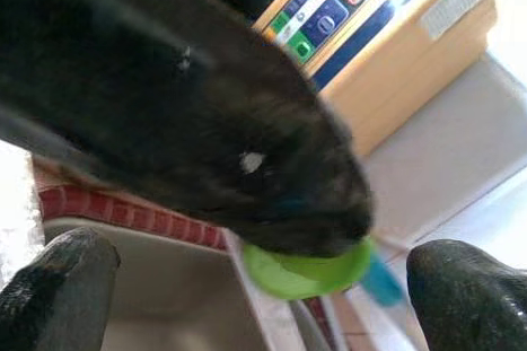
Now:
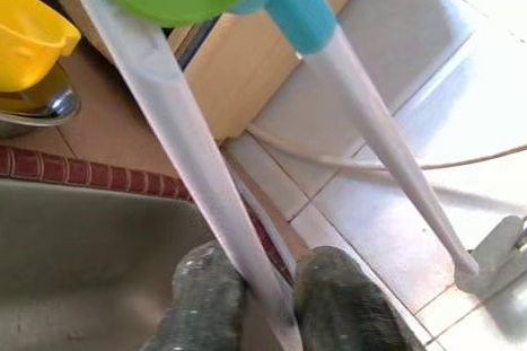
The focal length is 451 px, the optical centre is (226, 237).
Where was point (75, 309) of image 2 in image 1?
[132, 336]
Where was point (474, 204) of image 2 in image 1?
out of view
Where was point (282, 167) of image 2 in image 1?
hidden
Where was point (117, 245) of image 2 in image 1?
[181, 287]
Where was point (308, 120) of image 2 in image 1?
[378, 199]
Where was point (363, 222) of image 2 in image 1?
hidden
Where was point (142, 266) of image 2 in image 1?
[199, 309]
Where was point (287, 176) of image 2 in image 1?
hidden
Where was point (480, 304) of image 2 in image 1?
out of view
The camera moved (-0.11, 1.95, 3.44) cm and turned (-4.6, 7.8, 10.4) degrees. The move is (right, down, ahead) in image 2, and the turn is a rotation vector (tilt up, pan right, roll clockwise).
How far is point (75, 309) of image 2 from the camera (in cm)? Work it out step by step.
Same point in image 1: (132, 336)
Lens distortion: small
Corrected for the turn = (132, 336) rotated by (4.6, -7.8, -10.4) degrees = (85, 323)
Disparity in y = 323 - 309 = 14 px
Pixels from centre = 323 - 237 = 86 px
Depth = (focal length * move down - pixels from centre * move ahead) / disparity = (451 * 1.95 - 86 * 3.44) / 14 = (879.45 - 295.84) / 14 = 583.61 / 14 = 41.7 cm
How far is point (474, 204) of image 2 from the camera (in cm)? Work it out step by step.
Same point in image 1: out of view, so can't triangulate
Estimated depth ≈ 42.9 cm
